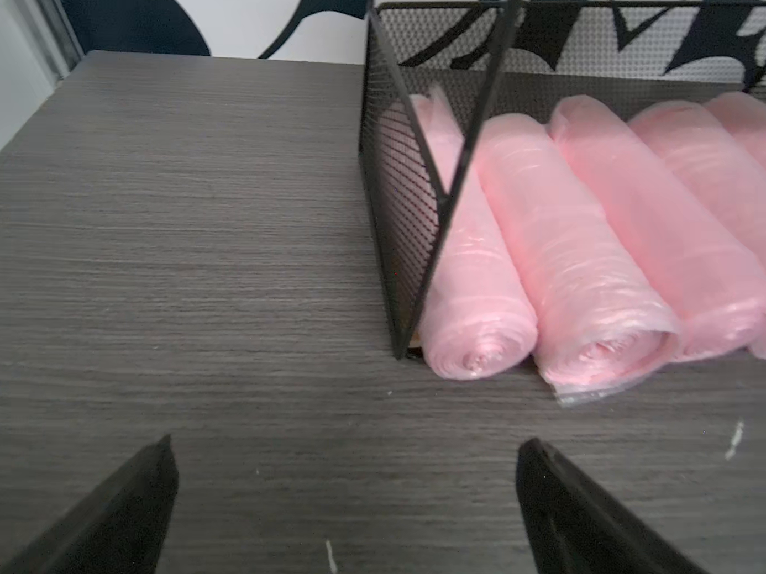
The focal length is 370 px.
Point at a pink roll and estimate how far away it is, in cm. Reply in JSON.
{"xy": [707, 275], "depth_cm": 15.0}
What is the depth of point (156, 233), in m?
0.229
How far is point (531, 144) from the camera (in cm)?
19.1
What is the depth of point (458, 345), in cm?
13.4
